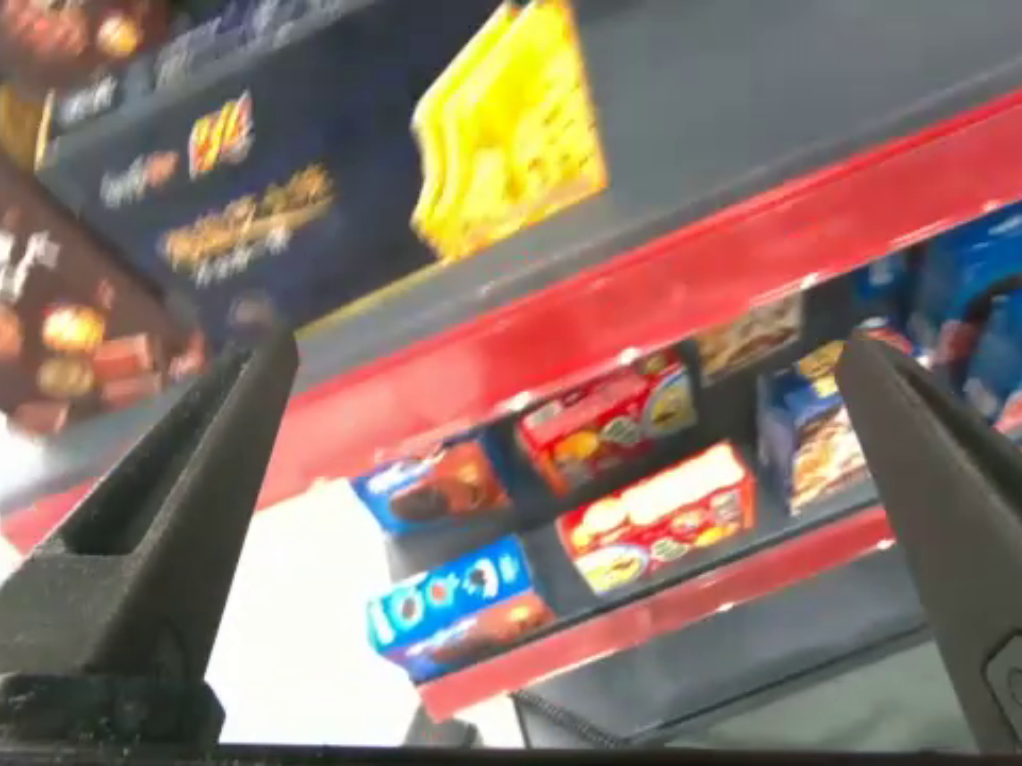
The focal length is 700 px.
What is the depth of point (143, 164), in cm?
19.9
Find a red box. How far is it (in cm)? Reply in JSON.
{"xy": [603, 422], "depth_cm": 58.9}
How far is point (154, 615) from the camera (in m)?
0.078
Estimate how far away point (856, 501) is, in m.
0.564
